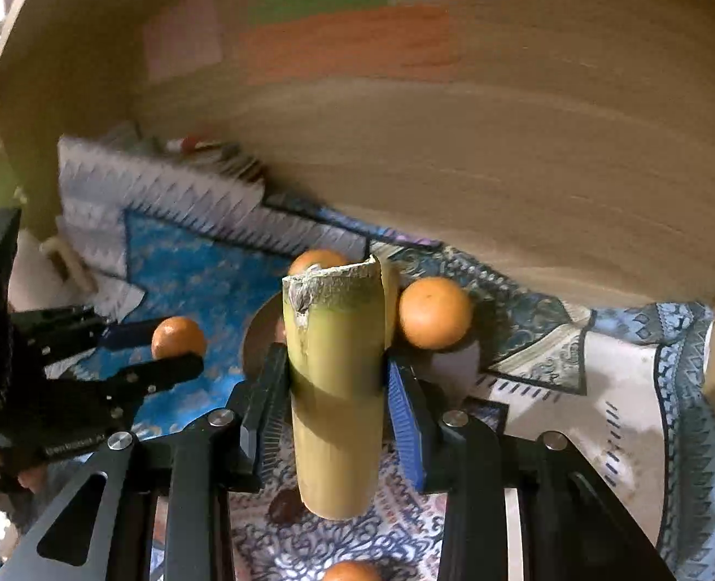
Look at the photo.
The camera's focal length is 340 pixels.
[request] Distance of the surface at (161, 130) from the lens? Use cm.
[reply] 38.9cm
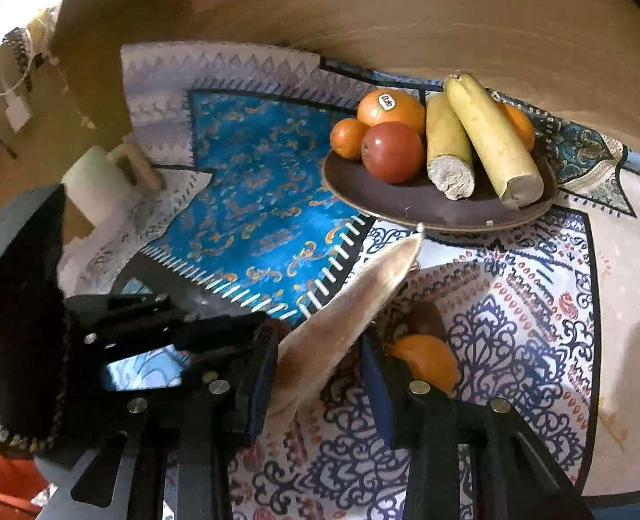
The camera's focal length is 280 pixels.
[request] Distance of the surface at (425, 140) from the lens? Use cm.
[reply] 20.4cm
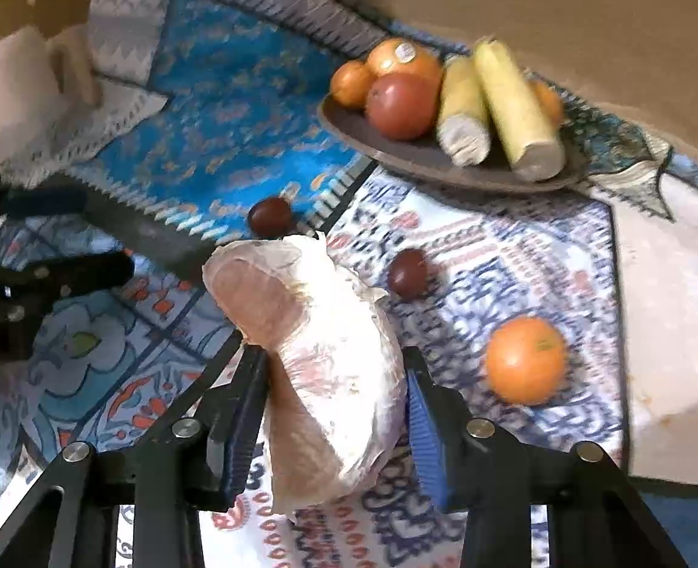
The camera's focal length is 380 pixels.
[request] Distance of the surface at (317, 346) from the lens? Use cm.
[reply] 11.4cm
